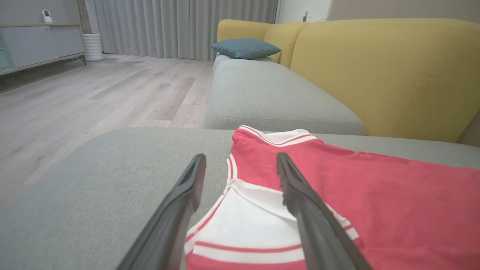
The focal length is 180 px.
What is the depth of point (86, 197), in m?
0.226
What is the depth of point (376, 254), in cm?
17.4
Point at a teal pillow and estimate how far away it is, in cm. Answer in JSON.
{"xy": [246, 47], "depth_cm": 153.2}
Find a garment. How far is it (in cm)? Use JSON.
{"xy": [375, 203], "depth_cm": 23.6}
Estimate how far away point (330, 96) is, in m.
0.817
